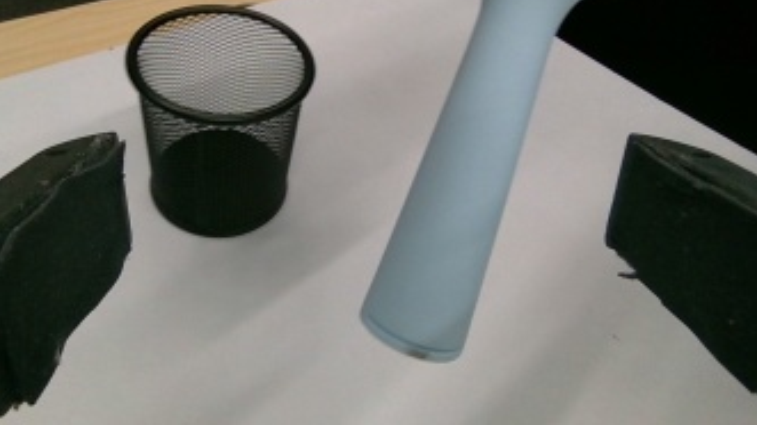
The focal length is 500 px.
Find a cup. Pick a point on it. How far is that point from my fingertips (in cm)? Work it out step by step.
Where the fingertips would meet: pixel (380, 160), depth ≈ 11.2 cm
Cup: pixel (220, 62), depth ≈ 29.2 cm
Ahead = object depth - fingertip depth = 29.2 - 11.2 = 18.0 cm
Right of the fingertips ≈ -7.8 cm
Down from the fingertips ≈ -5.4 cm
Distance = sqrt(ahead^2 + right^2 + down^2) = sqrt(18.0^2 + (-7.8)^2 + (-5.4)^2) = 20.3 cm
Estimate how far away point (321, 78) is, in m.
0.403
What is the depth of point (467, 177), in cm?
12.6
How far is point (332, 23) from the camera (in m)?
0.463
